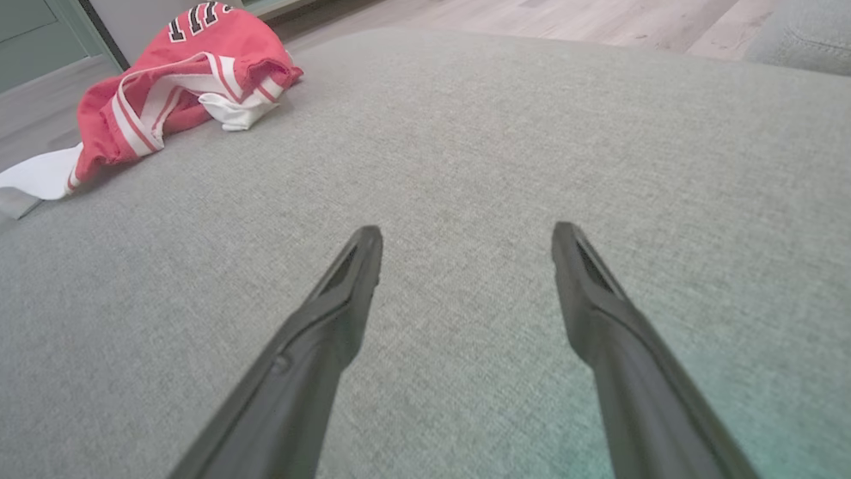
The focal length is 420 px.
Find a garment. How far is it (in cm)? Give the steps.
Pixel: (213, 71)
Opposite edges: (56, 199), (268, 26)
Size in the image = √((268 - 56)² + (199 - 26)²) = 274 px
Real size ≈ 20.6 cm
Distance from the camera = focal length · real size / size in the image = 420 · 20.6 / 274 = 31.6 cm
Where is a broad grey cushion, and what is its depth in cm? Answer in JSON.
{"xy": [782, 193], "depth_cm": 16.0}
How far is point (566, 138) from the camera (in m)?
0.218
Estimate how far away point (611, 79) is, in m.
0.270
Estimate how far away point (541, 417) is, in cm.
11.8
